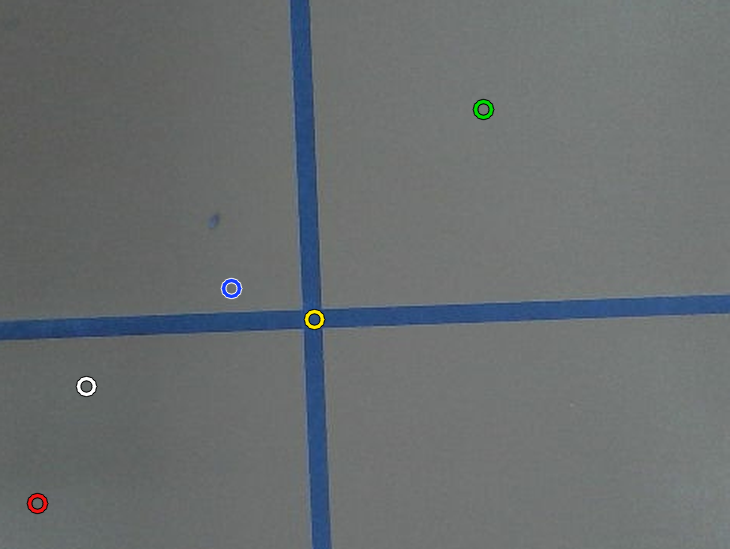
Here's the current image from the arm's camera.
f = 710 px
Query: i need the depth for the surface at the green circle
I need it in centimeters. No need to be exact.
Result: 38 cm.
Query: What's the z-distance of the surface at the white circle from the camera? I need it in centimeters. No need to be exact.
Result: 38 cm.
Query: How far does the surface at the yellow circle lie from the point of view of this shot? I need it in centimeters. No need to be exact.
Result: 38 cm.
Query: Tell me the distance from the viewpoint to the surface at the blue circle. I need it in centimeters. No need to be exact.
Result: 38 cm.
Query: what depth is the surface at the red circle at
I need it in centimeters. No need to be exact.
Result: 38 cm.
